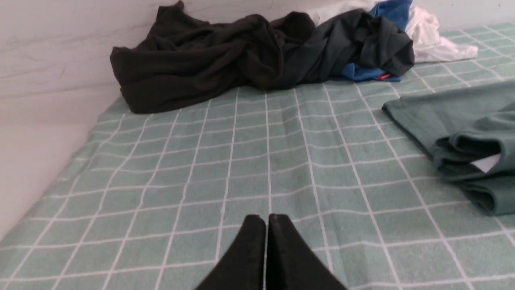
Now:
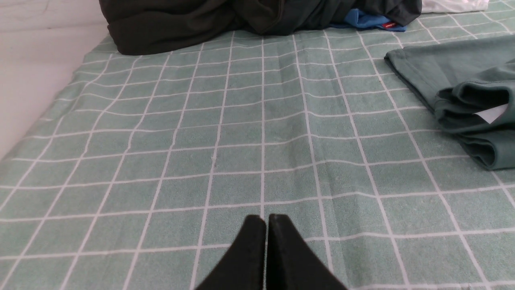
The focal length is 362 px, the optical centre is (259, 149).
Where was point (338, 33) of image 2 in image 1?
[337, 85]
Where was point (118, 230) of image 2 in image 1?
[131, 288]
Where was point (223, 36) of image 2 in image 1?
[229, 93]
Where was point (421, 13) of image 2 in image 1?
[414, 63]
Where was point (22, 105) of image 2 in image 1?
[39, 165]
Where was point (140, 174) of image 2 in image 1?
[152, 229]
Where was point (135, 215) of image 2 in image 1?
[147, 271]
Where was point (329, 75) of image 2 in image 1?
[330, 126]
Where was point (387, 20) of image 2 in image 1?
[382, 71]
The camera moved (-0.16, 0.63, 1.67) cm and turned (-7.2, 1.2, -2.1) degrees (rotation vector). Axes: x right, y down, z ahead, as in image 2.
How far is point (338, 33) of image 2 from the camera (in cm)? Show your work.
In image 1: (337, 85)
Lens distortion: small
Without the rotation = (337, 85) rotated by (7.2, -1.2, 2.1) degrees = (335, 40)
Shift in y = 40 − 33 = 7 px, too small to triangulate
Estimated depth ≈ 54.4 cm
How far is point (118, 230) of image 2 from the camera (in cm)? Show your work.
In image 1: (131, 288)
Lens distortion: small
Without the rotation = (131, 288) rotated by (7.2, -1.2, 2.1) degrees = (123, 234)
Shift in x = 123 − 118 = 5 px, too small to triangulate
Estimated depth ≈ 29.6 cm
